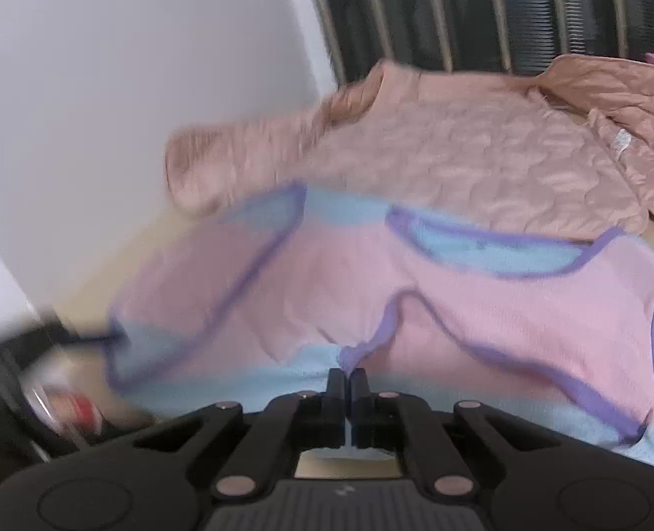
Give me the depth of the point at (x=90, y=358).
1. 705 mm
2. 317 mm
3. 1052 mm
4. 472 mm
2
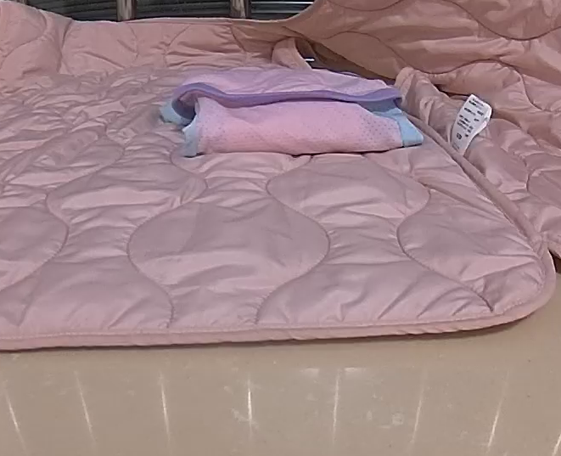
Give me the depth of the point at (x=351, y=99).
1. 187 mm
2. 592 mm
3. 275 mm
4. 403 mm
4
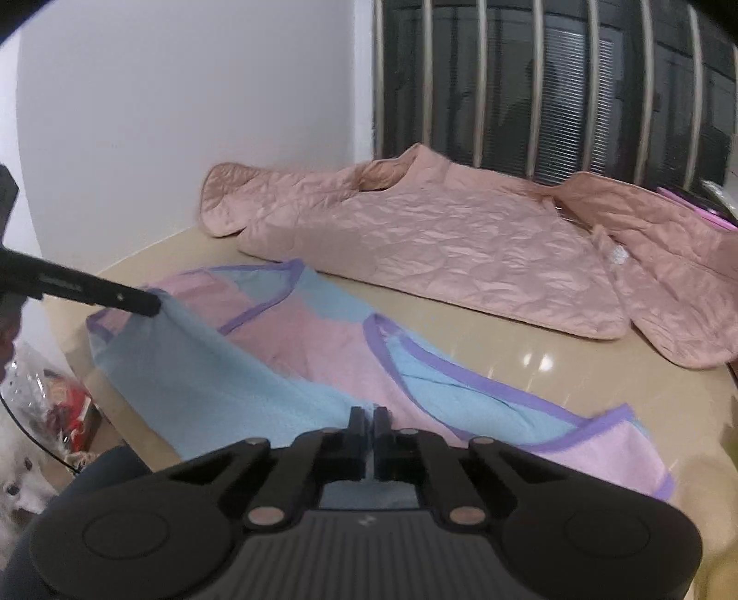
Give me the depth of the point at (x=418, y=303).
1. 327 mm
2. 162 mm
1
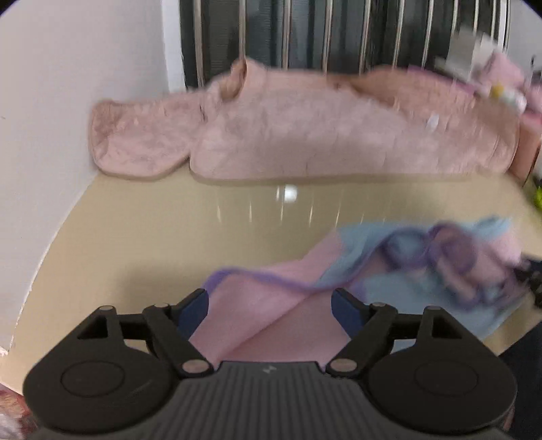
Give me the depth of the point at (x=448, y=143).
1. 800 mm
2. 438 mm
2
